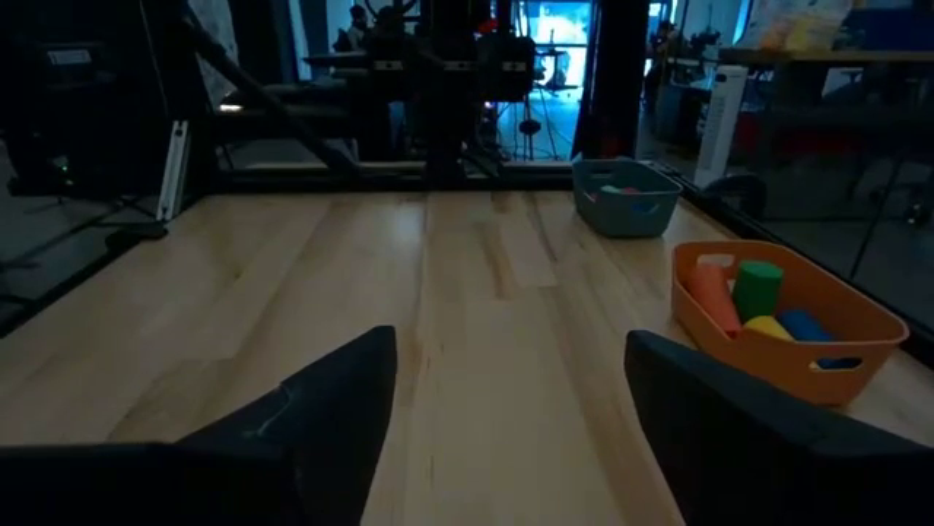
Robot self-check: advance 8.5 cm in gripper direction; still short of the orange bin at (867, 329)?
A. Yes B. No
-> A
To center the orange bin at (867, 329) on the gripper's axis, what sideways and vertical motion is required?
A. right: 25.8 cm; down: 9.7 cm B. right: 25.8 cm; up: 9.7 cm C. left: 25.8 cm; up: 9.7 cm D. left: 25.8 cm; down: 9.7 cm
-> A
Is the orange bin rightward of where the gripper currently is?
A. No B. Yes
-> B
